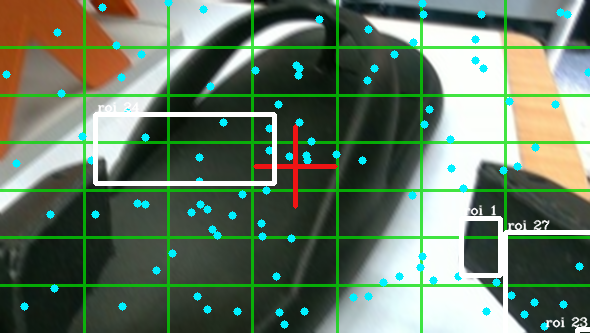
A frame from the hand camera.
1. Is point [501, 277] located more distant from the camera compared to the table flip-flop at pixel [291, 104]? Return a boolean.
False
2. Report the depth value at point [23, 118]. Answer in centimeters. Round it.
~22 centimetres
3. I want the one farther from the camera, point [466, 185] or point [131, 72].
Point [131, 72]
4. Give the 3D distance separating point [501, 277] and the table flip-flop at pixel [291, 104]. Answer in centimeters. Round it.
~15 centimetres
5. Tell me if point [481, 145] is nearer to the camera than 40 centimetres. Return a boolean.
True
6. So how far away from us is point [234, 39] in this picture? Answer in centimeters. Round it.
~20 centimetres
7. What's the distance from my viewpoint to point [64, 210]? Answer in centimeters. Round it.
~7 centimetres
